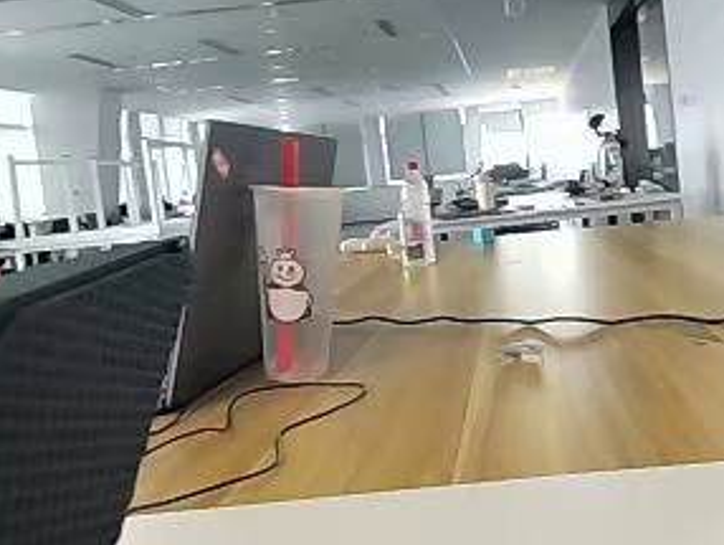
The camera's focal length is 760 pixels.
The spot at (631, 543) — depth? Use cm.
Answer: 31.9
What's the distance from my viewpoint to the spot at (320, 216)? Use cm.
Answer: 69.1
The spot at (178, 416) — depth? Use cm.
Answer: 64.4
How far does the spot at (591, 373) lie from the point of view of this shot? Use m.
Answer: 0.588
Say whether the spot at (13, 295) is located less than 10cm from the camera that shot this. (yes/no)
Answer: yes
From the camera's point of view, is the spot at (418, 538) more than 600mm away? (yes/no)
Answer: no
